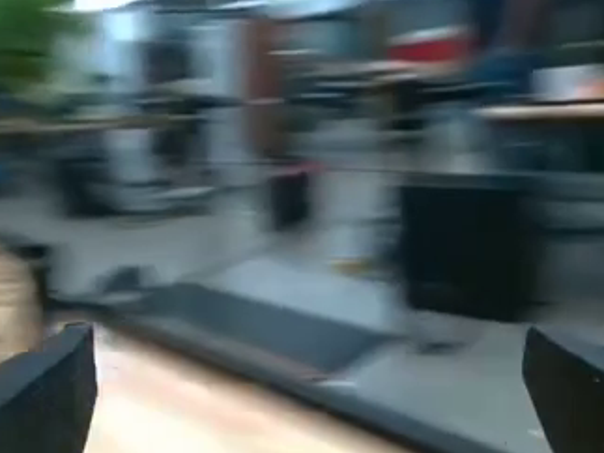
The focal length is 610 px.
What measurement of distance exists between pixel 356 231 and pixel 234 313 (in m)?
1.46

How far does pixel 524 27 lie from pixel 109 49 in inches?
133.65

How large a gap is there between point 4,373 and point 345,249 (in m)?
3.76

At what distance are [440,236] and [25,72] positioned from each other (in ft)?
7.31

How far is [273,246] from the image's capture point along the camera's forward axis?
13.239 feet

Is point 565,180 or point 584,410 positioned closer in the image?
point 584,410

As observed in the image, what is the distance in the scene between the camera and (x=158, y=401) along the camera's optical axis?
523 millimetres

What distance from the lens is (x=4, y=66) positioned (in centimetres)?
54.2

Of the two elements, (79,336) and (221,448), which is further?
(221,448)

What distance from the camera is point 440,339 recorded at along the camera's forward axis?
2.45m

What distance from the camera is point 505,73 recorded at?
3.07 metres

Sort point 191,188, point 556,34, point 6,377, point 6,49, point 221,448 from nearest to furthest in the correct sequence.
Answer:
point 6,377
point 221,448
point 6,49
point 556,34
point 191,188

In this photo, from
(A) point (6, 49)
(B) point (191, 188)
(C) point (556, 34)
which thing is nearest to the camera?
(A) point (6, 49)

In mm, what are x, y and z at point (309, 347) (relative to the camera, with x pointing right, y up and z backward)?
(27, -501, -2496)

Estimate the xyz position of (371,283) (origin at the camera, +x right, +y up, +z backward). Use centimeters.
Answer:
(35.7, -30.2, -319.2)

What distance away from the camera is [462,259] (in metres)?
2.58

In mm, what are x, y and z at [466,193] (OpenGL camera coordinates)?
(661, 130, -2493)

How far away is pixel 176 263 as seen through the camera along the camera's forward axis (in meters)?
3.83

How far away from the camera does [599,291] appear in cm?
269.8

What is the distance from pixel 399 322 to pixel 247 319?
71.2 centimetres

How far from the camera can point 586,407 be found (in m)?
0.09

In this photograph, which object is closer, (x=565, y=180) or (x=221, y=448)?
(x=221, y=448)

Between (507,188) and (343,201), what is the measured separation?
8.083 feet
